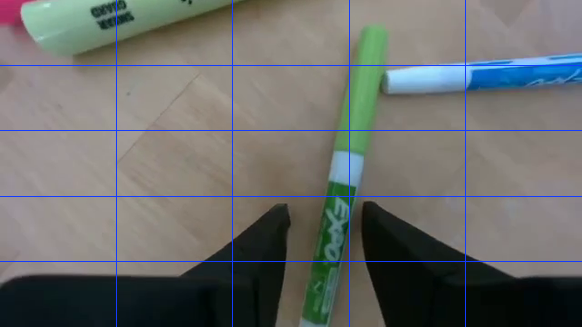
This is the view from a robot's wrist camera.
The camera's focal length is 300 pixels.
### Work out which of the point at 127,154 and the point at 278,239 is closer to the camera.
point at 278,239

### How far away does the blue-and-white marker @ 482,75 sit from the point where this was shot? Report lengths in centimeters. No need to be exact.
10

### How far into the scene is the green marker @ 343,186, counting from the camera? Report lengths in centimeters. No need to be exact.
10

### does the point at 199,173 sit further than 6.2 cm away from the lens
yes

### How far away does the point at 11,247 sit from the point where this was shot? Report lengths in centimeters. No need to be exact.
10

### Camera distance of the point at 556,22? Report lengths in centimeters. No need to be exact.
10

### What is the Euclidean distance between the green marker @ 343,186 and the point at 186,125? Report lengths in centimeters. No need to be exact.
6

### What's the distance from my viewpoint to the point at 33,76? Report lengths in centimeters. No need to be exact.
10

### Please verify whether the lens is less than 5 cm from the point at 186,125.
no

